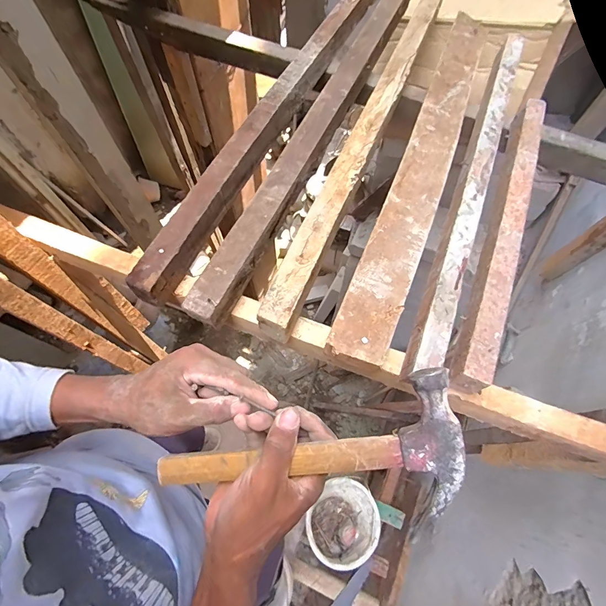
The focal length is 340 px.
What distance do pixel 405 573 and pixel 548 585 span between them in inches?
25.08

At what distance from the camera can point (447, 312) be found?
44.2 centimetres

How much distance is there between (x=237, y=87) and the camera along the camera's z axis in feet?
3.802

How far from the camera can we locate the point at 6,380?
1.030ft

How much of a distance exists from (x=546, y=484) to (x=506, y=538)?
176 mm

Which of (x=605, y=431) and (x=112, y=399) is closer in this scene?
(x=112, y=399)

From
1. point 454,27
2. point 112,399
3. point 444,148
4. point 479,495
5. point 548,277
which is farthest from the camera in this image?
point 548,277

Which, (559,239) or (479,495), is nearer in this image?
(479,495)

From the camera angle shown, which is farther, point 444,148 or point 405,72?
point 405,72

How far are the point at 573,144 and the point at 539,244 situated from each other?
1.823ft

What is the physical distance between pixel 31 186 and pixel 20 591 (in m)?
2.185

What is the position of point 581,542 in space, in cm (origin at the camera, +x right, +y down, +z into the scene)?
(46.6, 40.1, 57.6)

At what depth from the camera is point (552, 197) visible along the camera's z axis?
3.740ft

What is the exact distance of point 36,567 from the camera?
0.213 m

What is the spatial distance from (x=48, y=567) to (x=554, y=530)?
80.9cm

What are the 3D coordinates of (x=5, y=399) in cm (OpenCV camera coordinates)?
(-26.2, 8.5, 30.4)

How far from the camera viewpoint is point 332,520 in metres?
1.193

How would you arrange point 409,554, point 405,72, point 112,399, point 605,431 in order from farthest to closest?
point 409,554
point 405,72
point 605,431
point 112,399

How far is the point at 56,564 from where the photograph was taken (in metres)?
0.227

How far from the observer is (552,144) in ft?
2.169

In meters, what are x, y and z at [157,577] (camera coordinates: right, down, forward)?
(-0.122, 0.230, 0.288)

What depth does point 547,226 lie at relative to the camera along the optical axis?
1123mm

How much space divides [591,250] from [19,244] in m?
1.165
